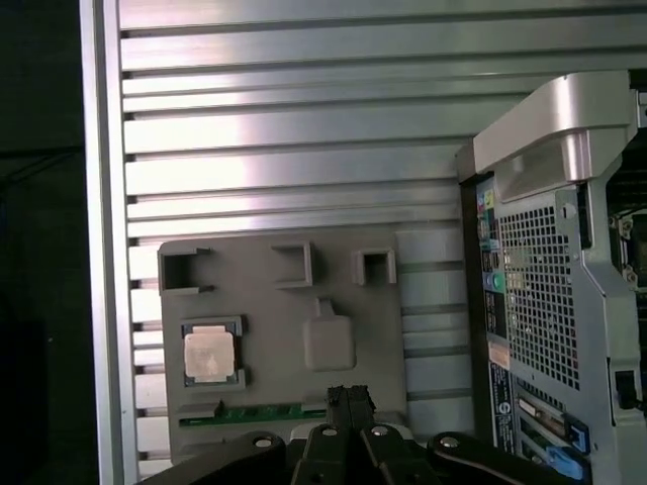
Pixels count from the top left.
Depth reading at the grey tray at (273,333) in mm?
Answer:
366 mm
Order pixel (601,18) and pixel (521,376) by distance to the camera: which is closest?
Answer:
Pixel (521,376)
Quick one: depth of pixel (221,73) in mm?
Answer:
380 mm
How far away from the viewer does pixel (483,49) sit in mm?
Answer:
383 mm
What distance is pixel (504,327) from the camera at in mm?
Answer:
322 mm
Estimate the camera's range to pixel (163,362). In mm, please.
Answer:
371 mm
